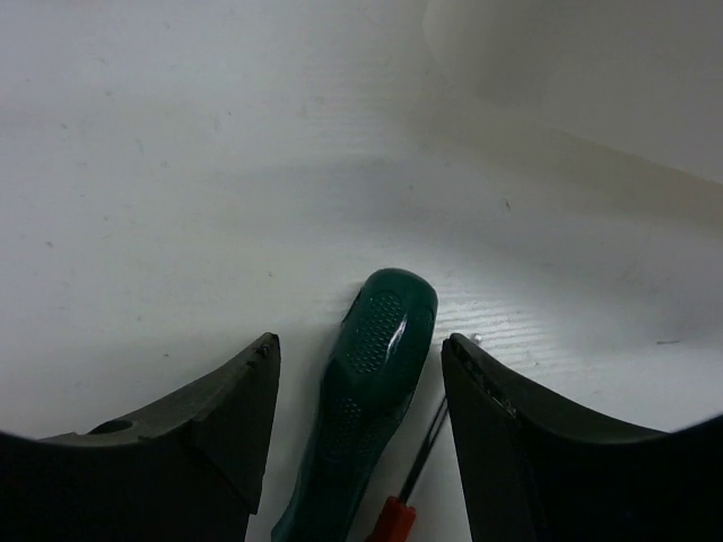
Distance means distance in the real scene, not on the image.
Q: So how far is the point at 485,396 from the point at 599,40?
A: Approx. 171 millimeters
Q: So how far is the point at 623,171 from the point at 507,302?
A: Approx. 77 millimeters
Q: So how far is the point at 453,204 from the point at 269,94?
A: Approx. 87 millimeters
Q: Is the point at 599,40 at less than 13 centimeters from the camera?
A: No
